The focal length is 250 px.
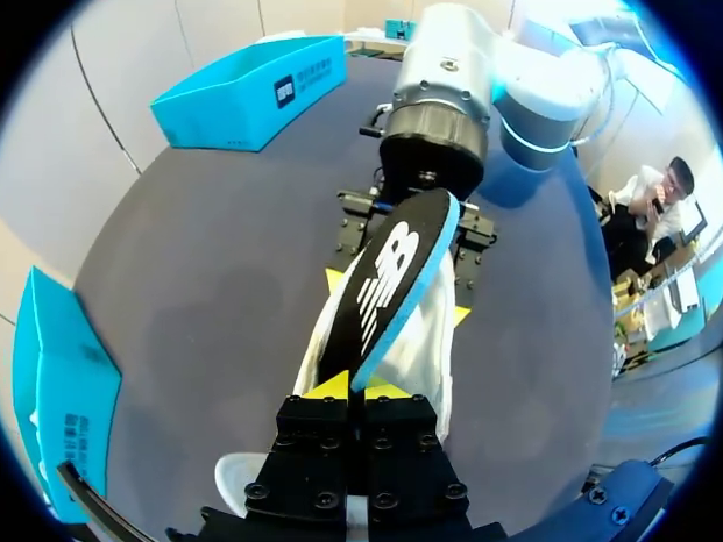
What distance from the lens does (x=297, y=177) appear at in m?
0.33

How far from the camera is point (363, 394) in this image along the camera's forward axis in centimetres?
9.3

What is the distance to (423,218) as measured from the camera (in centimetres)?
10.8

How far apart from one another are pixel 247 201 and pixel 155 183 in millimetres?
279

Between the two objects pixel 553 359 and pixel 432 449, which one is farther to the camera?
pixel 553 359

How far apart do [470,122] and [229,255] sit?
0.28 m

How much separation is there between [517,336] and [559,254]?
0.521 ft

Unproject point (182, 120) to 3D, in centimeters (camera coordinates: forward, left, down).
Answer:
(31.4, 34.5, -29.7)

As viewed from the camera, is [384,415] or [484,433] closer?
[384,415]

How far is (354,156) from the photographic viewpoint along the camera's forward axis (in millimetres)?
345

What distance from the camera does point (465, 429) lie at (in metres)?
0.18

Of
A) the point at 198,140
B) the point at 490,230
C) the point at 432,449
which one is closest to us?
the point at 432,449

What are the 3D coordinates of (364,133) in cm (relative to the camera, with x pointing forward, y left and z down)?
(20.2, -0.4, -12.8)

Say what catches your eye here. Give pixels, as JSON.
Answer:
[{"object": "insole", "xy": [395, 266]}]

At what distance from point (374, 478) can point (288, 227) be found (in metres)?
0.28

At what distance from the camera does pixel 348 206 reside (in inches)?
7.67

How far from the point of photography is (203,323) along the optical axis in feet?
0.75

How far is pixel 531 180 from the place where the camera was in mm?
338
